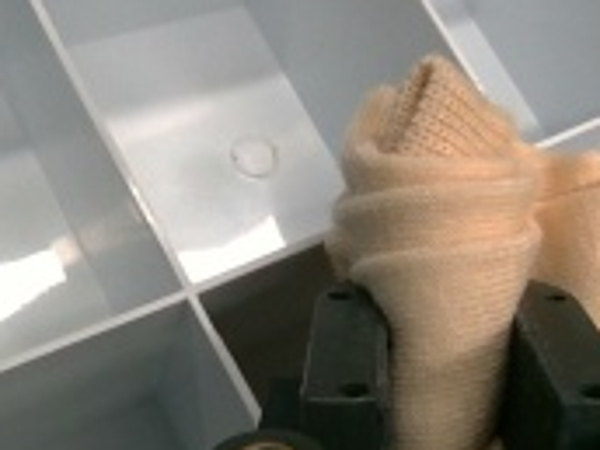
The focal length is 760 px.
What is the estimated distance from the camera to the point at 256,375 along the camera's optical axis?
153mm

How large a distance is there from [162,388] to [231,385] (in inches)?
1.96

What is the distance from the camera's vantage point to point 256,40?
0.19m

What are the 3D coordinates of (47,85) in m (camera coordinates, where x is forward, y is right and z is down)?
(0.127, -0.040, -0.022)

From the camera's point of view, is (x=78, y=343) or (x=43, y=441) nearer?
(x=78, y=343)

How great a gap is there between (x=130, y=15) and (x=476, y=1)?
0.09 m

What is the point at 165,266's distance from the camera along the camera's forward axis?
105 mm

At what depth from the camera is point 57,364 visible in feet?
0.33

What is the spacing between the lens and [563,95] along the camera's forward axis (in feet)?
0.63

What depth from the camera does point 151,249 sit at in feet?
0.36

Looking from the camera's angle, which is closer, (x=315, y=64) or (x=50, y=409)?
(x=50, y=409)

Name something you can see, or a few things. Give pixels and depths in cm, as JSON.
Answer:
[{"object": "rolled beige cloth", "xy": [448, 211], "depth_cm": 9.0}]

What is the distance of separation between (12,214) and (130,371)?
0.05 metres

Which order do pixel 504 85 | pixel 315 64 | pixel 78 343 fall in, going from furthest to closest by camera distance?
1. pixel 504 85
2. pixel 315 64
3. pixel 78 343

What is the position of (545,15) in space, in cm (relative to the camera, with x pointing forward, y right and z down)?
(19.0, 6.2, -5.2)

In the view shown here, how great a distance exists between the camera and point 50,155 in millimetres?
149

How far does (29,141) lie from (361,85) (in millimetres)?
69

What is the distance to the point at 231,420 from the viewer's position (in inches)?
4.16
